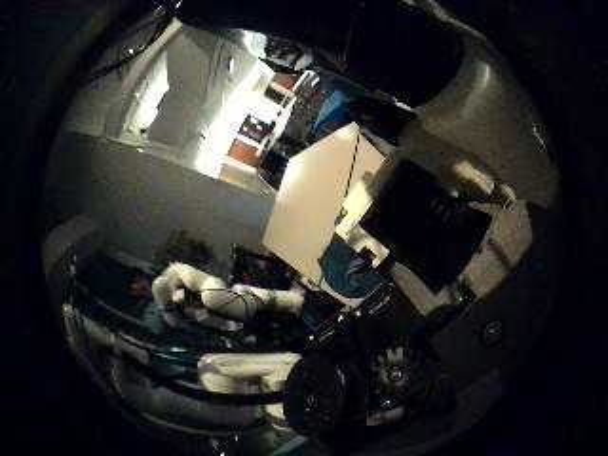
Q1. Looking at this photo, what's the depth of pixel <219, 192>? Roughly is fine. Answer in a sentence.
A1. From where the picture was taken, pixel <219, 192> is about 1.9 m away.

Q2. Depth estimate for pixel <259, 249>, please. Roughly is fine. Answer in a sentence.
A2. The depth of pixel <259, 249> is 2.5 m.

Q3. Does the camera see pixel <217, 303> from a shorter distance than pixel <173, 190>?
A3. yep

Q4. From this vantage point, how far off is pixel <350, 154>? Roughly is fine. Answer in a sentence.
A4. The z-distance from the camera to pixel <350, 154> is 0.6 m.

